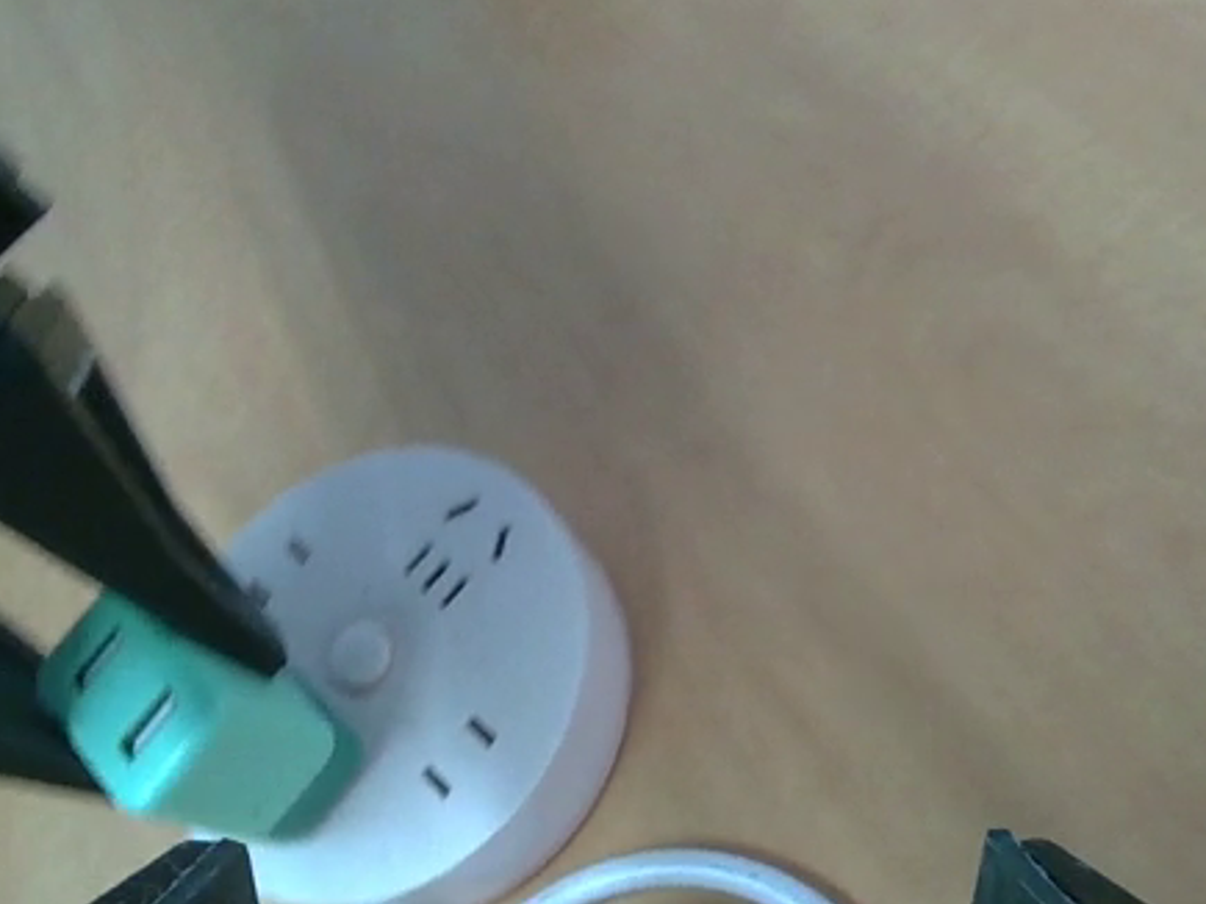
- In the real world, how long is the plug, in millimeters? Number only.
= 59
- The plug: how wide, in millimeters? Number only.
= 28
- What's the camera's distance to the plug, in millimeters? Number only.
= 178
